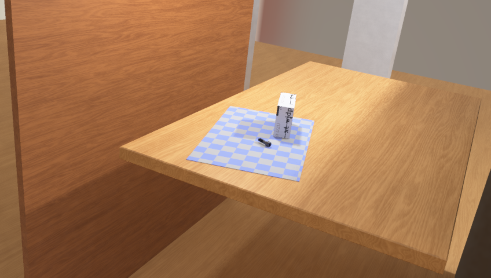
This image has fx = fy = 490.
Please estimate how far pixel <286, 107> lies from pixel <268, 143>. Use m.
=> 0.100 metres
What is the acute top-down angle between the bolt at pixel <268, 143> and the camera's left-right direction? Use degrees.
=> 48°
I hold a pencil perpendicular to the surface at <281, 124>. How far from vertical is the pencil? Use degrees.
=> 90°
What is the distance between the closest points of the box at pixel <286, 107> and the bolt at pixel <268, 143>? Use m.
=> 0.050 metres
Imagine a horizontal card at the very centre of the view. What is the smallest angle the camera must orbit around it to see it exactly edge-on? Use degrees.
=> 22°
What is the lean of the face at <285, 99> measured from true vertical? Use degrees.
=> 90°
